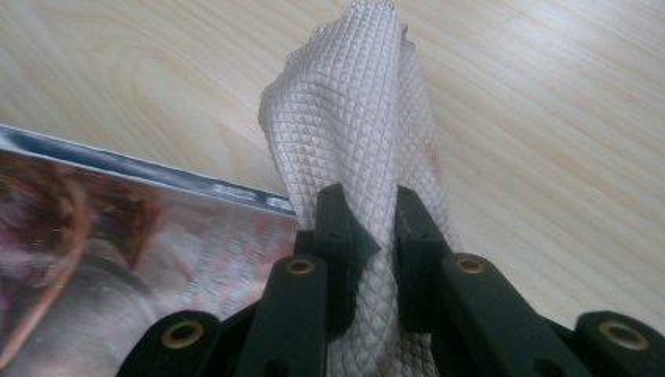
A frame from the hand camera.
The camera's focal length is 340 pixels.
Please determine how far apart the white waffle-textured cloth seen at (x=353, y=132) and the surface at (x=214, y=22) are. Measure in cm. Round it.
Roughly 16 centimeters
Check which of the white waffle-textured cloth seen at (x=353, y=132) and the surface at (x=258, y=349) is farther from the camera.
The white waffle-textured cloth seen at (x=353, y=132)
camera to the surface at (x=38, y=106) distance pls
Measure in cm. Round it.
Roughly 19 centimeters
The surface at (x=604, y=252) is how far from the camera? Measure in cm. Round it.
Roughly 14 centimeters
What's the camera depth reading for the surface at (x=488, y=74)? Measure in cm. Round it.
Roughly 18 centimeters
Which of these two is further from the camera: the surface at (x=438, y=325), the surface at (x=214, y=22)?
The surface at (x=214, y=22)
